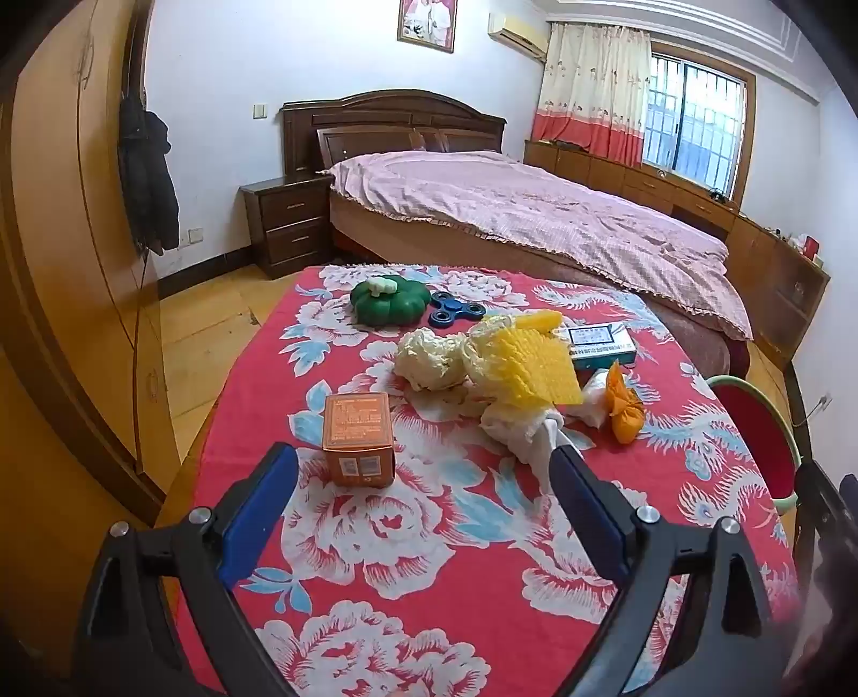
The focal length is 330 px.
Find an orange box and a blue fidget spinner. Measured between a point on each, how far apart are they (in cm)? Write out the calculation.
Orange box: at (355, 431), depth ≈ 19.9 cm
Blue fidget spinner: at (451, 308), depth ≈ 38.7 cm
Gap in the image plane ≈ 12.7 cm
Depth gap = 38.7 - 19.9 = 18.8 cm
Total distance = sqrt(gap in the image plane^2 + depth gap^2) = sqrt(12.7^2 + 18.8^2) = 22.7 cm
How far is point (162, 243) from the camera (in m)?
1.072
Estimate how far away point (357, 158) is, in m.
1.642
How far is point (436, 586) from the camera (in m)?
0.161
